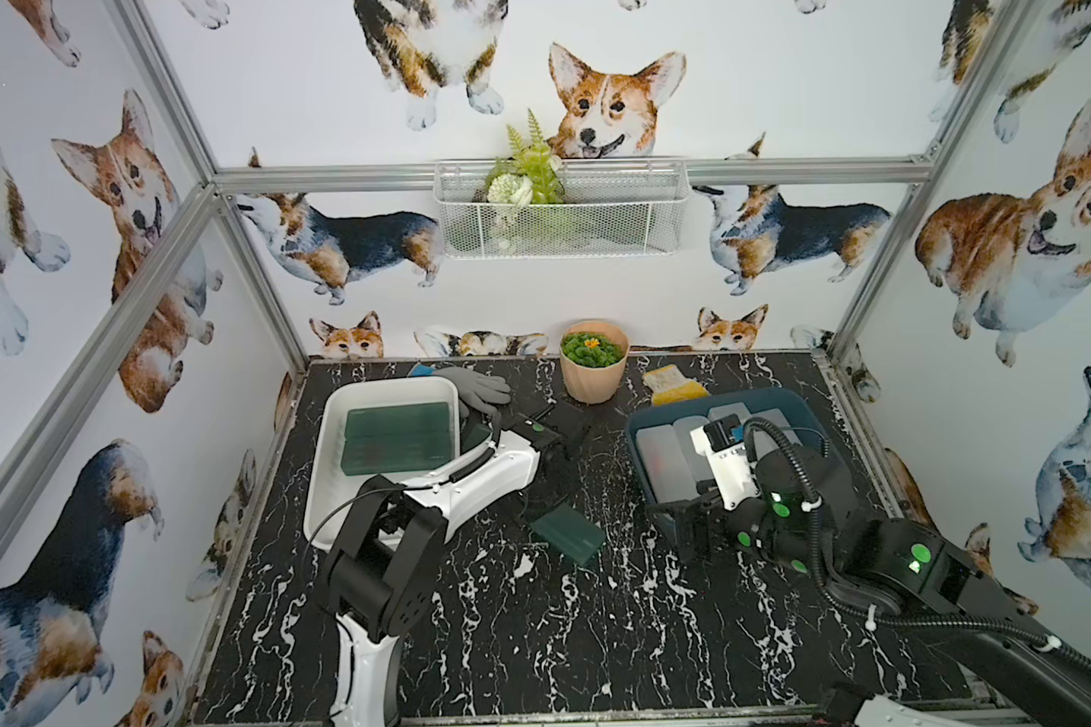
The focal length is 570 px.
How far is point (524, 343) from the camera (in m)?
1.266
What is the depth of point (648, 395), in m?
1.173
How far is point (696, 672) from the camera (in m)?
0.829
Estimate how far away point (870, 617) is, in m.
0.454
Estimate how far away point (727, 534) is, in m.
0.588
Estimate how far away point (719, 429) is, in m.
0.579
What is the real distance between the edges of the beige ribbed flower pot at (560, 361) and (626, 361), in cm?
12.5
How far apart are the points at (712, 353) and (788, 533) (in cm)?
80.4
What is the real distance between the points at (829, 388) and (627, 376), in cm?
42.4
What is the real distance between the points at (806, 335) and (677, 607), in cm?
70.6
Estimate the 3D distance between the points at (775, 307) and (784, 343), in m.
0.113
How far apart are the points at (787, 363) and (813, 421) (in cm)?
23.9
